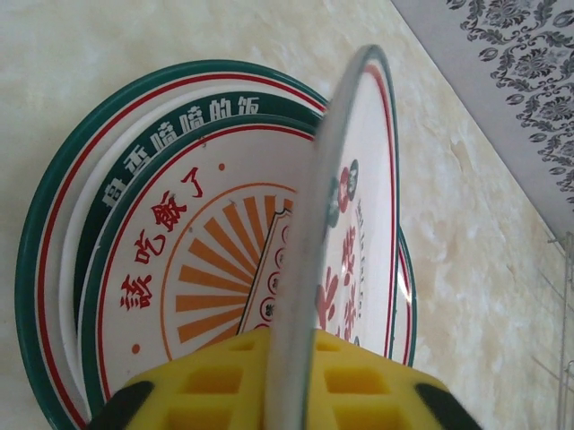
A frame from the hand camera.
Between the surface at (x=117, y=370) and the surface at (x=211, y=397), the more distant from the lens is the surface at (x=117, y=370).
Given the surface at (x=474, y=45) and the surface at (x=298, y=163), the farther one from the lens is the surface at (x=474, y=45).
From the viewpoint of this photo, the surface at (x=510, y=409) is 0.360 meters away.
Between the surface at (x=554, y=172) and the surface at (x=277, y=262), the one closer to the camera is the surface at (x=277, y=262).
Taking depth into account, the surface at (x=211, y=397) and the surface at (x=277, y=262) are 0.103 meters apart.
